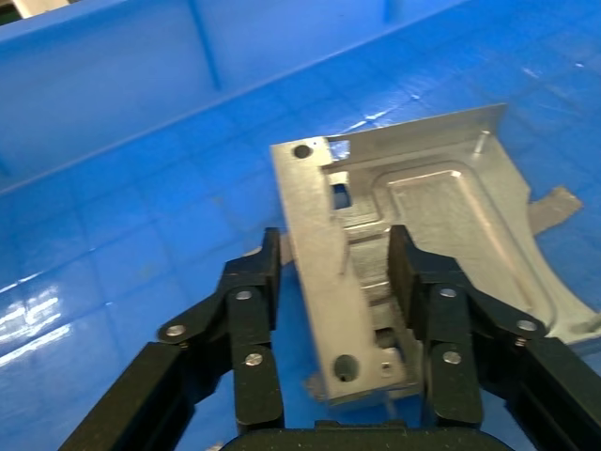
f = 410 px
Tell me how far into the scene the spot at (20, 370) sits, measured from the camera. Estimated at 22 cm.
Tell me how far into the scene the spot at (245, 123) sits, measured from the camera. Estimated at 32 cm.
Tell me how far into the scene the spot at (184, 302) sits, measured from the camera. Estimated at 24 cm.
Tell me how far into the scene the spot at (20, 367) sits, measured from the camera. Estimated at 23 cm.
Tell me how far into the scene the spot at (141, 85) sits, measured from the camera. Estimated at 30 cm.
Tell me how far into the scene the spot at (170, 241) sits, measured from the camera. Estimated at 26 cm.
